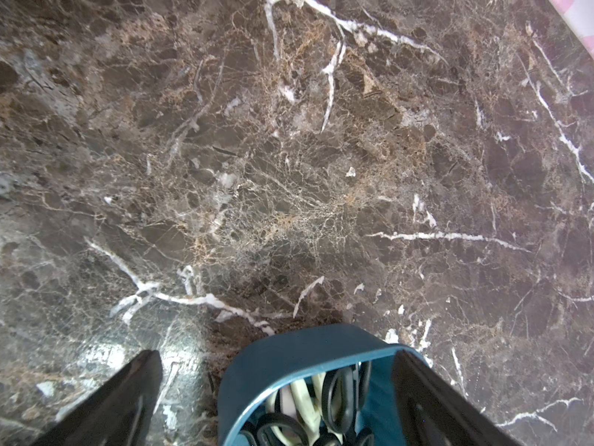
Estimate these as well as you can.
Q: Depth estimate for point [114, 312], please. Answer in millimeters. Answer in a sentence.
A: Point [114, 312] is at a depth of 156 mm.
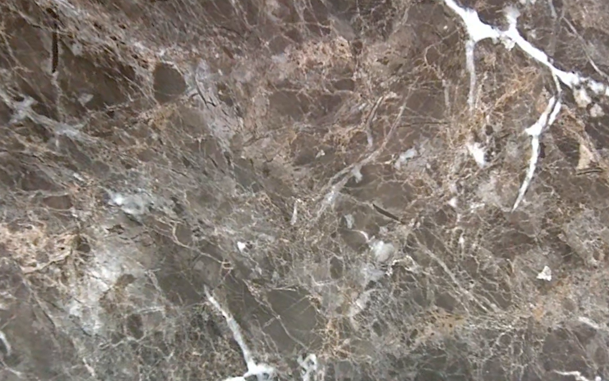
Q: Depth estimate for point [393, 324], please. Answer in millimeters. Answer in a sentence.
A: Point [393, 324] is at a depth of 236 mm.
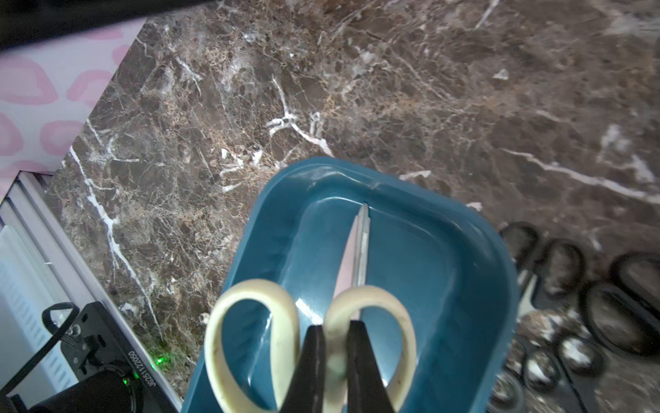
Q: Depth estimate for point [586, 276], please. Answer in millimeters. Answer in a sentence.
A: Point [586, 276] is at a depth of 163 mm.
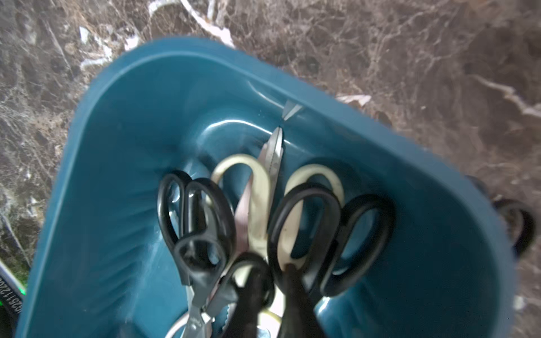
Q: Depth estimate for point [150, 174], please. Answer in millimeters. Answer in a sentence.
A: Point [150, 174] is at a depth of 114 mm.
